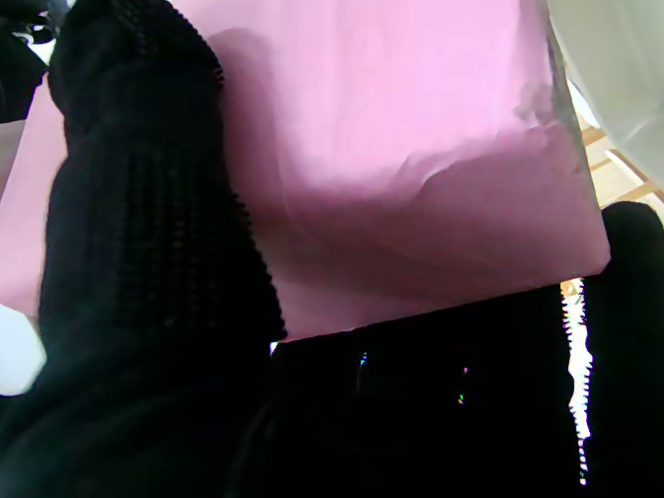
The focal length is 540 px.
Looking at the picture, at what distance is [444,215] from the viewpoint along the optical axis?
8.4 cm

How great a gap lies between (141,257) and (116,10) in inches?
1.74

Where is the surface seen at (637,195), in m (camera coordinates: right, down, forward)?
(0.297, -0.052, 0.488)

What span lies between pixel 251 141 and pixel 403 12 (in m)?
0.034

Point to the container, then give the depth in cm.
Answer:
(396, 98), 8.4 cm

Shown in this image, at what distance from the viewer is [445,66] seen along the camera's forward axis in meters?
0.081

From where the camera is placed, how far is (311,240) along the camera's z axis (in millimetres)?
93

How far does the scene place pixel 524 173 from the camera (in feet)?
0.247

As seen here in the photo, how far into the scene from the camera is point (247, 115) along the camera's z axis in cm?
9.9

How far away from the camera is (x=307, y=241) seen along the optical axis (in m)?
0.094

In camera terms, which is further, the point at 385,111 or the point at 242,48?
the point at 242,48

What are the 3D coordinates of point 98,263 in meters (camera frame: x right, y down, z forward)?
(-0.028, 0.002, 0.071)

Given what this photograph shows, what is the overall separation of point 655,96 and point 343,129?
1.153 ft

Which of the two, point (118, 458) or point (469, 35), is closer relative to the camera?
point (118, 458)

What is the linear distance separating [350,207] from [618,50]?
34.0 cm

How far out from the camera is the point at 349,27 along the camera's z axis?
9.3cm

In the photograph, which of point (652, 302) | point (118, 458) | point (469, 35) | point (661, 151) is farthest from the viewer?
point (661, 151)

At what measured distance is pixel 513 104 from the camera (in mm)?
73
